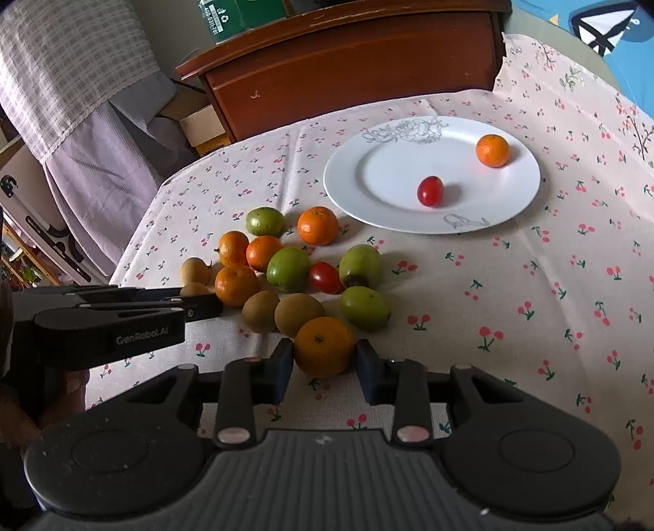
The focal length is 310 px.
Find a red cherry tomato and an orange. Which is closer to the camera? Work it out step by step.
Red cherry tomato: at (430, 191), depth ≈ 21.6 cm
Orange: at (324, 346), depth ≈ 13.6 cm
Depths: 13.6 < 21.6
Closer: orange
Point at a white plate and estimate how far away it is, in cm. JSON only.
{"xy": [384, 180], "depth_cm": 26.7}
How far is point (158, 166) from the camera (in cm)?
55.0
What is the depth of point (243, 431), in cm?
5.8
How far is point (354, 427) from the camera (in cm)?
14.2
